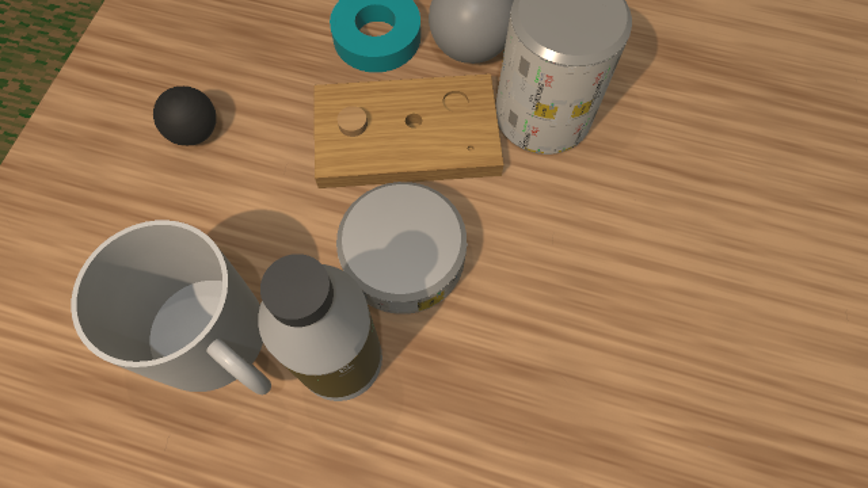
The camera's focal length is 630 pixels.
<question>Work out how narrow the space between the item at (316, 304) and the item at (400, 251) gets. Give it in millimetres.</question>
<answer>12</answer>
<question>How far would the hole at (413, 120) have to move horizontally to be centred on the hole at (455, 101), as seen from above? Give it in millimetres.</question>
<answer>36</answer>
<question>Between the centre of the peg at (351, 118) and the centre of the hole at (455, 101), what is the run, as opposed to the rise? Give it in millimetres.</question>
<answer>78</answer>
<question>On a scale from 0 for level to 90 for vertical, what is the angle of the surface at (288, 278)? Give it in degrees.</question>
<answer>0</answer>
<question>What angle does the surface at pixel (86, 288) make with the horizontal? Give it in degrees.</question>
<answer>89</answer>
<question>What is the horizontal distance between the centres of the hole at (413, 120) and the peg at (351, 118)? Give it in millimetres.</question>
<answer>44</answer>
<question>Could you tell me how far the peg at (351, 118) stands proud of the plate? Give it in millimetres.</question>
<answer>8</answer>
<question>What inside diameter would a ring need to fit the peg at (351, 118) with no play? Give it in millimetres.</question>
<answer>21</answer>
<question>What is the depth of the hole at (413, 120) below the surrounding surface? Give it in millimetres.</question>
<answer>13</answer>
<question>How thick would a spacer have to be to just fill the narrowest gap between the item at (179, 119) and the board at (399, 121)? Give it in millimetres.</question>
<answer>71</answer>
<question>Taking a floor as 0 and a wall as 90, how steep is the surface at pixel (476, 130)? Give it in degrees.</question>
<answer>0</answer>
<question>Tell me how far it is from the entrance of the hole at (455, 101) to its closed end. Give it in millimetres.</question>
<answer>4</answer>
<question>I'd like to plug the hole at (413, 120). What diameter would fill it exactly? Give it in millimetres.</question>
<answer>13</answer>
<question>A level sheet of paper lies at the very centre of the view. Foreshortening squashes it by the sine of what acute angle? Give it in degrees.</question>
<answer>68</answer>
